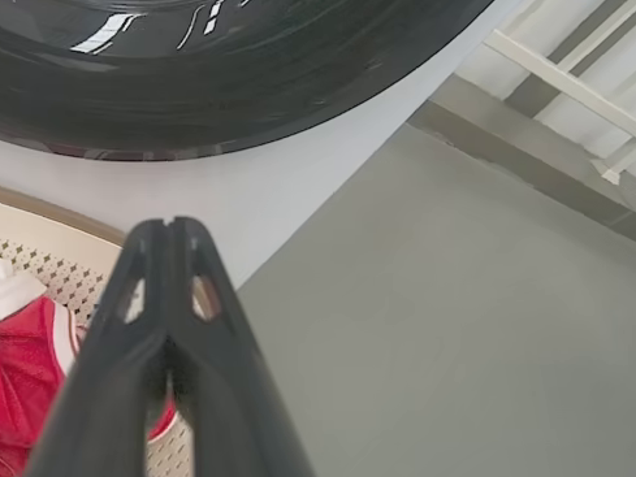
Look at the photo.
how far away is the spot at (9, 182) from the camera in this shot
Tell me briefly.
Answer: The camera sees the spot at (9, 182) at a depth of 47.4 cm.
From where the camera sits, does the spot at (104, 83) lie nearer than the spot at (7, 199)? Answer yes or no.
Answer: yes
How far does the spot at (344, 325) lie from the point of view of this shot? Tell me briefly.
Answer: From where the picture was taken, the spot at (344, 325) is about 93.6 cm away.
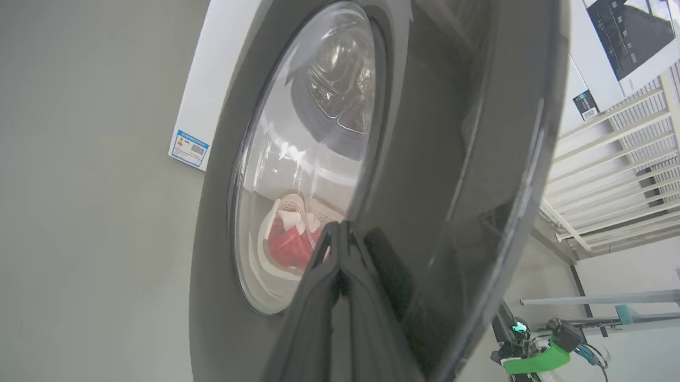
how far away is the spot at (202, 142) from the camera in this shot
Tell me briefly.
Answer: The camera sees the spot at (202, 142) at a depth of 56.7 cm.
